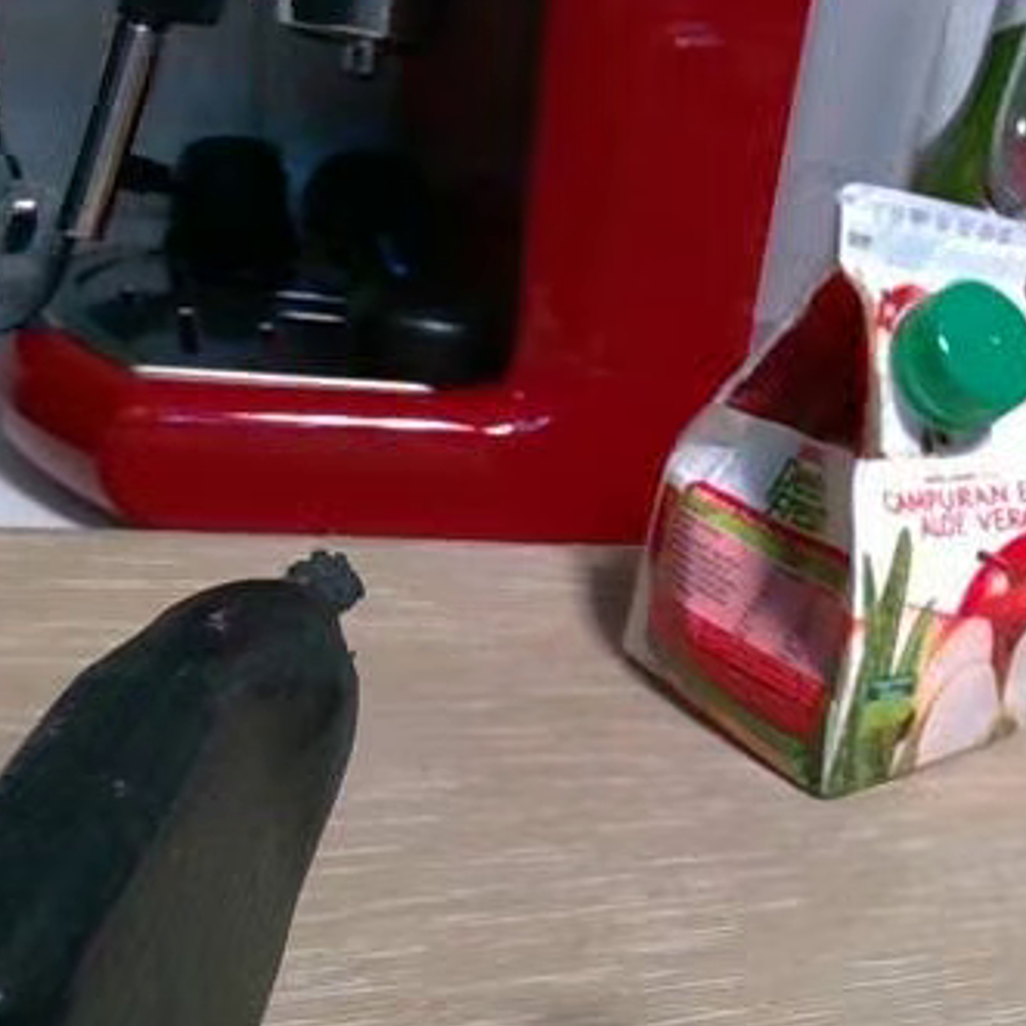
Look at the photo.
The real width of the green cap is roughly 1.2 in.
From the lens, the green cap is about 9.6 in away.
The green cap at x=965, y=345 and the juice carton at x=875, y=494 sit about 1.3 in from each other.
